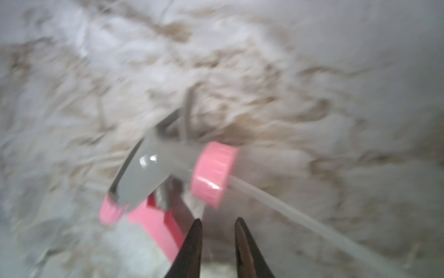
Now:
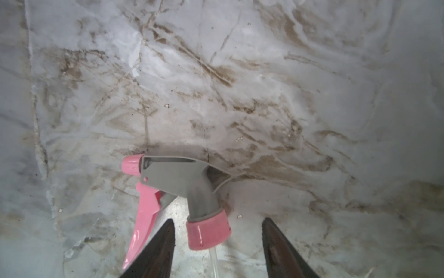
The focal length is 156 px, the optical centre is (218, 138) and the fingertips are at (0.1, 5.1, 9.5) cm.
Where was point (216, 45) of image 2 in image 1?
[165, 2]
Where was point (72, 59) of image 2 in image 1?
[21, 54]
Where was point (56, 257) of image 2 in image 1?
out of view
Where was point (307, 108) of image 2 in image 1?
[282, 46]
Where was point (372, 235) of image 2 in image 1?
[406, 195]
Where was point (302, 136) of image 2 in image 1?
[282, 81]
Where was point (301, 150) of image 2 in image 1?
[284, 99]
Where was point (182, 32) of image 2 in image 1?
out of view
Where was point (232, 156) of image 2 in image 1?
[200, 123]
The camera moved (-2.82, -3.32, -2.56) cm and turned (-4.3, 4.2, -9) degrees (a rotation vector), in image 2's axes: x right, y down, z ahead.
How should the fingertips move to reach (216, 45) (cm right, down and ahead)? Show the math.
In image 1: (165, 2)
Lens distortion: small
Without the rotation = (165, 2) rotated by (4.3, -4.2, 9) degrees = (173, -32)
Disparity in y = -32 - 45 = -77 px
Pixels from centre = -32 - 138 = -170 px
Depth = (focal length · move down - pixels from centre · move ahead) / disparity = (156 · (-3.32) - (-170) · (-2.56)) / (-77) = (-517.92 - 435.2) / (-77) = -953.12 / (-77) = 12.4 cm
Right of the camera ≈ -0.2 cm
Down from the camera ≈ -6.8 cm
From the fingertips = (right, down, depth) - fingertips = (-0.2, -6.8, 12.4) - (0.1, 5.1, 9.5) = (-0.3, -11.9, 2.9) cm
Between the fingers? no
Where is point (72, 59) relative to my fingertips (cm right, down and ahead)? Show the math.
In image 1: (21, 54)
Lens distortion: small
Without the rotation = (21, 54) rotated by (4.3, -4.2, 9) degrees = (-5, -8)
Disparity in x = -5 - 72 = -77 px
Pixels from centre = -5 - 218 = -223 px
Depth = (focal length · move right - pixels from centre · move ahead) / disparity = (156 · (-2.82) - (-223) · (-2.56)) / (-77) = (-439.92 - 570.88) / (-77) = -1010.8 / (-77) = 13.1 cm
Right of the camera ≈ -12.4 cm
Down from the camera ≈ -6.1 cm
From the fingertips = (right, down, depth) - fingertips = (-12.4, -6.1, 13.1) - (0.1, 5.1, 9.5) = (-12.5, -11.2, 3.6) cm
Between the fingers? no
